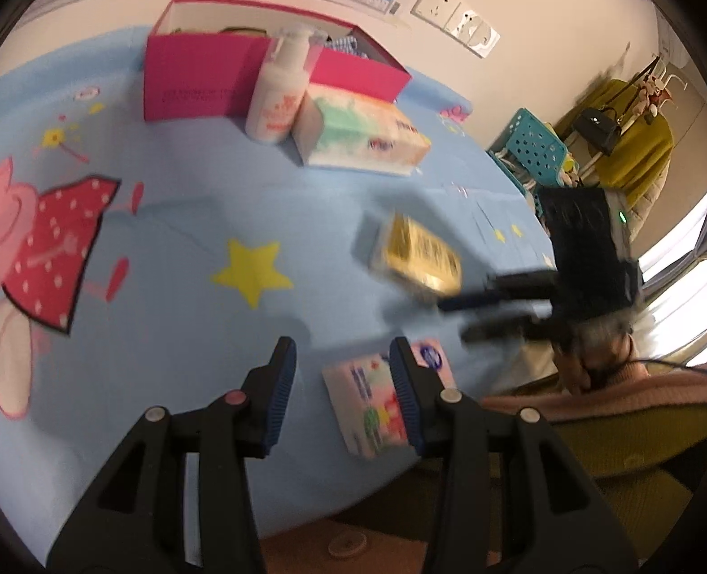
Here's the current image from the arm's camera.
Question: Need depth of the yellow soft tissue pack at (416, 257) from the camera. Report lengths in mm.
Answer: 185

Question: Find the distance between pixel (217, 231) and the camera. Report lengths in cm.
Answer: 16.3

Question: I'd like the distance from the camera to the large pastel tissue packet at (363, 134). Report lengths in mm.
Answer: 208

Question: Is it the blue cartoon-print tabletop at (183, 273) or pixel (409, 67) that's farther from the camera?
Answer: pixel (409, 67)

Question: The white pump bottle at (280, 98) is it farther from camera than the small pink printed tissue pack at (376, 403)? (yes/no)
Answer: yes

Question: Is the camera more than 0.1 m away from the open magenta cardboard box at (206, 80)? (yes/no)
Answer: yes

